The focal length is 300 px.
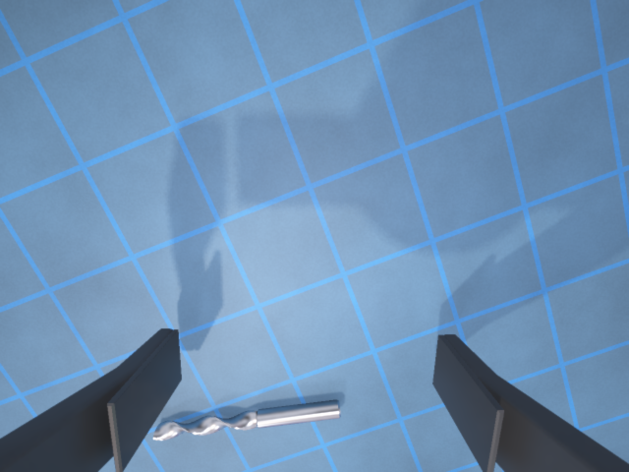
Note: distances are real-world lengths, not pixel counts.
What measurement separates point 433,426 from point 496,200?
4.11 inches

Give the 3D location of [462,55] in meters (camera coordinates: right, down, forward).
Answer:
(0.052, -0.063, 0.105)

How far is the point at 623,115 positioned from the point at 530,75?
3.9 centimetres

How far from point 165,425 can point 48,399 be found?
5.2 centimetres

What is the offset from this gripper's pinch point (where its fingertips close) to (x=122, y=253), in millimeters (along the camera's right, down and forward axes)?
(-73, -40, 1)

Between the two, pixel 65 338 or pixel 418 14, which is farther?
pixel 65 338

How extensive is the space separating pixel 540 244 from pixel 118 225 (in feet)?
0.543

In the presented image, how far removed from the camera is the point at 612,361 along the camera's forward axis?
5.22 inches

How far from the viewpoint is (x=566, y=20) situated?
103mm

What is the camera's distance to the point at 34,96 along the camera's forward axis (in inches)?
4.16

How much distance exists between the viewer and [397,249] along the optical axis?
0.120 meters

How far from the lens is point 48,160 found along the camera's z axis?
110 mm

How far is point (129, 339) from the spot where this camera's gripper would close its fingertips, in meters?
0.076

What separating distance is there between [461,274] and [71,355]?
0.166 metres

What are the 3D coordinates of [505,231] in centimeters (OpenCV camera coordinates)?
(7.5, -0.2, 11.9)

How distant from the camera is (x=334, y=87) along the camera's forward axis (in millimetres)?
107

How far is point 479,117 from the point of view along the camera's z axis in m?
0.110

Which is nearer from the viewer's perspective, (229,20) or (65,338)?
(229,20)

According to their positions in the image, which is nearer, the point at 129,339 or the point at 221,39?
the point at 221,39

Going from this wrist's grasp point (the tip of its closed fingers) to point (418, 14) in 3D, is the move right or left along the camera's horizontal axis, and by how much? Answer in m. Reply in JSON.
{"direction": "right", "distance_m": 0.037}

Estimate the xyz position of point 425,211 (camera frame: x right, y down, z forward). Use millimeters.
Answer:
(43, -9, 117)

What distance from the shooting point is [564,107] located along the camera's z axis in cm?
10.9

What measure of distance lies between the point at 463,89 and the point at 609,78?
5.2 centimetres

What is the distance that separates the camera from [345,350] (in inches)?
5.08
